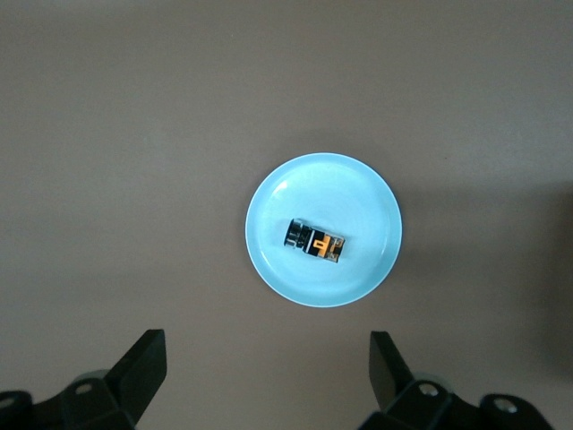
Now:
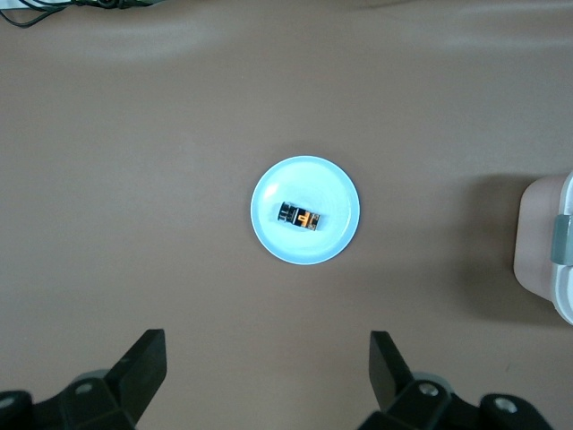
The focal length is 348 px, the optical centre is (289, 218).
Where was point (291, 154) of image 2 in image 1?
[303, 150]
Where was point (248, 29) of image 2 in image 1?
out of view
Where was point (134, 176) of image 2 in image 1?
[83, 181]
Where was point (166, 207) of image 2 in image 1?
[129, 224]
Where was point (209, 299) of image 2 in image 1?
[191, 349]
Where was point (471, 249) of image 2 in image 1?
[558, 285]
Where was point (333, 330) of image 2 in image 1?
[360, 392]
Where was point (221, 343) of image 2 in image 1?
[208, 407]
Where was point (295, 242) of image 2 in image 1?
[310, 275]
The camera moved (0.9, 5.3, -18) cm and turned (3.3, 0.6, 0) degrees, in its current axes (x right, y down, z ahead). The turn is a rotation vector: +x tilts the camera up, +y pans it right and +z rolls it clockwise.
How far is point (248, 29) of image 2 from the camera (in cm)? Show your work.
Same point in image 1: out of view, so can't triangulate
Estimated depth ≈ 60.0 cm
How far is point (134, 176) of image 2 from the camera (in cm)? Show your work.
Same point in image 1: (83, 181)
Lens distortion: small
Corrected for the turn = (83, 181) rotated by (-3.3, -0.6, 0) degrees = (79, 201)
Parallax in x = 79 − 134 = -55 px
Pixels from centre = 79 − 289 = -210 px
Depth = (focal length × move right − pixels from centre × move ahead) / parallax = (348 × 0.9 − (-210) × (-18)) / (-55) = (313.2 − 3780) / (-55) = -3466.8 / (-55) = 63.0 cm
